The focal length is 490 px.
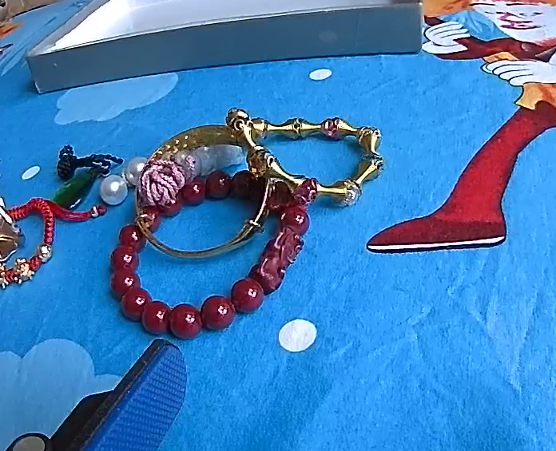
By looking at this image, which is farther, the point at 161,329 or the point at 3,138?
the point at 3,138

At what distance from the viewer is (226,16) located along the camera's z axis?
0.375 m

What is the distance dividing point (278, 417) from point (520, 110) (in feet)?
0.605

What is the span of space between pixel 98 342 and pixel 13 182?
0.147 meters

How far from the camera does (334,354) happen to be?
0.492 feet

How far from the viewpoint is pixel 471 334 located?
0.144 meters

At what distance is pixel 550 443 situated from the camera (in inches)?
4.41

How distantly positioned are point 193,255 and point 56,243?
3.18 inches

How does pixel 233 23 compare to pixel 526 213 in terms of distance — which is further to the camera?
pixel 233 23

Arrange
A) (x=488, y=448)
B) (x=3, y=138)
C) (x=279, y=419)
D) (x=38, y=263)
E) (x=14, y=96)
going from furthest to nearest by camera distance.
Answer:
(x=14, y=96) > (x=3, y=138) > (x=38, y=263) > (x=279, y=419) > (x=488, y=448)

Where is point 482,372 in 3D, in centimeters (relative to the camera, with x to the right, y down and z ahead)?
(5.9, 4.5, 13.3)

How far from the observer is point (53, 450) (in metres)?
0.075

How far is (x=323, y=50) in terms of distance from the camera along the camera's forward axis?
0.936 feet

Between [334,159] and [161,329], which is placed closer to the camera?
[161,329]

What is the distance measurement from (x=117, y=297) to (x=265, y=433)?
83 mm

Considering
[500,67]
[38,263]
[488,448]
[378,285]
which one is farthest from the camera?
[500,67]

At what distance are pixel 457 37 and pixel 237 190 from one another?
7.19 inches

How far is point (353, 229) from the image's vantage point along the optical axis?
18.6cm

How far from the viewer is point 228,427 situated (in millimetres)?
141

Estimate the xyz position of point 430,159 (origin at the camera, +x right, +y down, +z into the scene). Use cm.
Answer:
(6.6, -2.9, 20.5)

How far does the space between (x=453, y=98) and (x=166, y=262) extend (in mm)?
161

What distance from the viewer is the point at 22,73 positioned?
0.397 metres

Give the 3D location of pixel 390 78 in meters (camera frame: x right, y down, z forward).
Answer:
(0.060, -0.082, 0.259)
